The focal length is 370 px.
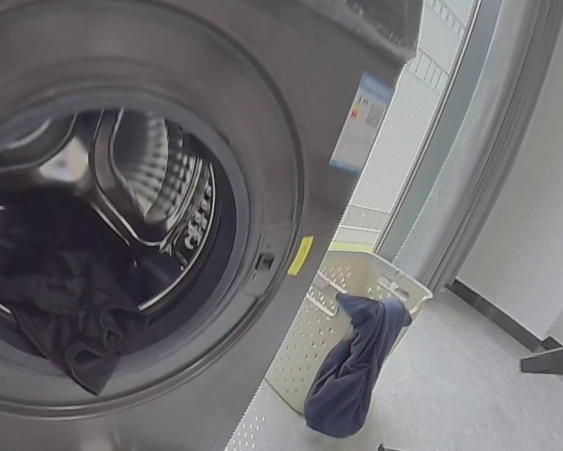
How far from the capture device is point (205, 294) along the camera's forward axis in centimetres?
43.0

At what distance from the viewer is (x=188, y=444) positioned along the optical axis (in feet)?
1.78

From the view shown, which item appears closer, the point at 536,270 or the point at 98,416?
the point at 98,416

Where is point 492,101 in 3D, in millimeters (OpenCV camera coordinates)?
(1046, -610, 1752)

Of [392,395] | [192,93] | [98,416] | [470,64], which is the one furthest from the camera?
[470,64]

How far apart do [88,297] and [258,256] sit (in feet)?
0.70

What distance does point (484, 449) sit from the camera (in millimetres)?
1027

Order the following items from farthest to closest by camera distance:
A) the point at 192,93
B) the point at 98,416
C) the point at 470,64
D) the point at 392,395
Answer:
the point at 470,64, the point at 392,395, the point at 98,416, the point at 192,93

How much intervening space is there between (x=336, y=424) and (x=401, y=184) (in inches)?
57.45

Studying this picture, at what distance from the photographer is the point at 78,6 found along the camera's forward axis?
0.721 ft

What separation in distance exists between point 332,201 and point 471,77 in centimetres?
174.6

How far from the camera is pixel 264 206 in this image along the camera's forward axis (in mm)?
409

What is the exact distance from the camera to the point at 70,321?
38.6 cm

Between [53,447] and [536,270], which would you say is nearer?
[53,447]

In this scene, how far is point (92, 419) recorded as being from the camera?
39.1 centimetres

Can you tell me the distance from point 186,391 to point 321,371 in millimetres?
360

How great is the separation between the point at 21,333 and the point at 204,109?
1.038ft

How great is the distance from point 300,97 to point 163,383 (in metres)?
0.39

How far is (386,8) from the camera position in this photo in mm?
374

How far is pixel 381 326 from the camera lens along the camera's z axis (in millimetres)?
734

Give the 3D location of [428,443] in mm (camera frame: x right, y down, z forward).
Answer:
(446, 598, 954)

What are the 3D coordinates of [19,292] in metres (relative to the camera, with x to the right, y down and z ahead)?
(-0.323, 0.079, 0.385)

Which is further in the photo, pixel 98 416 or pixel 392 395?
pixel 392 395
